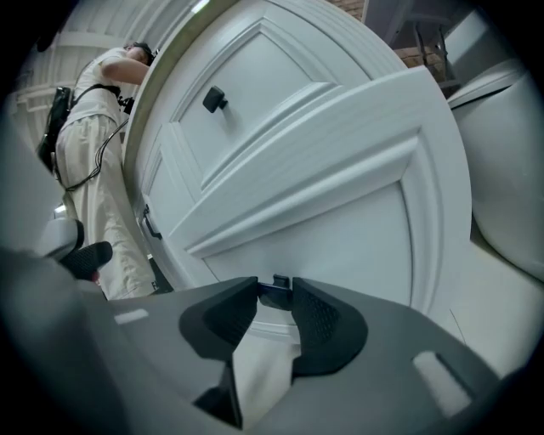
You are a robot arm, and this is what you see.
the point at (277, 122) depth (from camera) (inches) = 4
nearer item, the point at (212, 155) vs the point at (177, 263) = point at (212, 155)
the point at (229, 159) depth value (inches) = 6
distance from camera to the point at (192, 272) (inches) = 12
